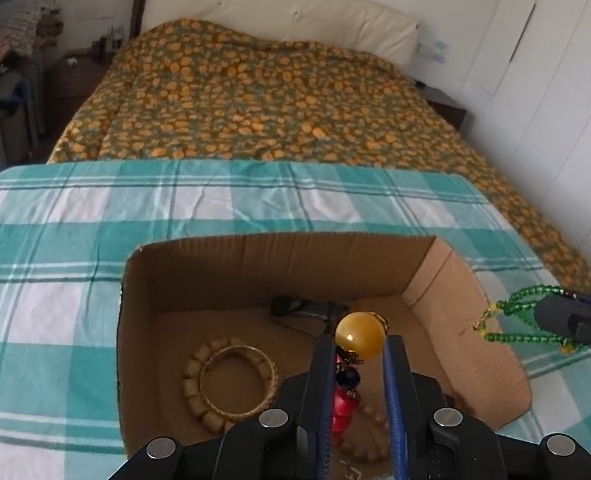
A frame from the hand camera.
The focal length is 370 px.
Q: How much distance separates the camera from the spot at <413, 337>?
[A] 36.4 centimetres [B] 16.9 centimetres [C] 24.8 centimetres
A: A
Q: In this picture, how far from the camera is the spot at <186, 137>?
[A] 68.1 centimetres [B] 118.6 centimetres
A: B
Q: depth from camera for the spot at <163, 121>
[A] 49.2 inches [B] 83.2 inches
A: A
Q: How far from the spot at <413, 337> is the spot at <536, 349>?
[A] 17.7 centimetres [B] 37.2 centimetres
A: A
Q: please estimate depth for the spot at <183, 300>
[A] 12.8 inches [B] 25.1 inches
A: A
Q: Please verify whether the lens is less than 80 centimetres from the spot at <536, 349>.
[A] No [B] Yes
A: B
